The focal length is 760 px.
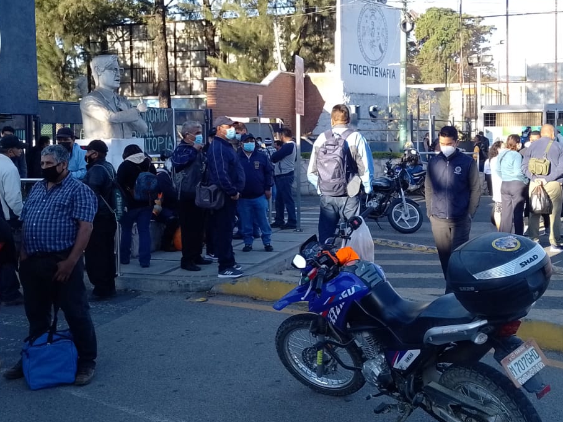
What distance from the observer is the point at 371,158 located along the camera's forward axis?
303 inches

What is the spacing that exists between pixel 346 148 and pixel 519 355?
4066 millimetres

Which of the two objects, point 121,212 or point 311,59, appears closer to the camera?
point 121,212

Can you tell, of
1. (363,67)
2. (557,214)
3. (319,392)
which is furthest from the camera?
(363,67)

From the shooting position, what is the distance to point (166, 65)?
34.0 metres

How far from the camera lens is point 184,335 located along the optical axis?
22.5 ft

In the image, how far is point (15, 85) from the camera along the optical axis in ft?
50.0

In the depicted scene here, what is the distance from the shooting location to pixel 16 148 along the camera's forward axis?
7.91 meters

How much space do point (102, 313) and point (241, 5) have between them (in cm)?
2702

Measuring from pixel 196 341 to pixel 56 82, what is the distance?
93.7ft

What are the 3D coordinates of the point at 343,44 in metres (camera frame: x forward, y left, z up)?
(21.93, -1.81, 4.84)

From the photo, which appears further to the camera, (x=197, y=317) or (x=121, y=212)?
(x=121, y=212)

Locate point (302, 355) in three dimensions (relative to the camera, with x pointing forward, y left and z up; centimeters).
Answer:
(532, -15, -99)

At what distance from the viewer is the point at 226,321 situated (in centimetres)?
722

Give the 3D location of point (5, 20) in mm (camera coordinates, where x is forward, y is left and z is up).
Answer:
(14766, 5346, 3701)

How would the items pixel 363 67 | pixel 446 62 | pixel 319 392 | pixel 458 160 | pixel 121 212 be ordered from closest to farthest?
pixel 319 392, pixel 458 160, pixel 121 212, pixel 363 67, pixel 446 62

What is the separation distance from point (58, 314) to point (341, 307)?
12.6 feet

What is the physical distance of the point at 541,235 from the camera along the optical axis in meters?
12.2

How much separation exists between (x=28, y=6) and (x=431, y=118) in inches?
481

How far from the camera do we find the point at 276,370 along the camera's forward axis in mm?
5846

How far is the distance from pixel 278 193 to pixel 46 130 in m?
13.2

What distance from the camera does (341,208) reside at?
798 centimetres
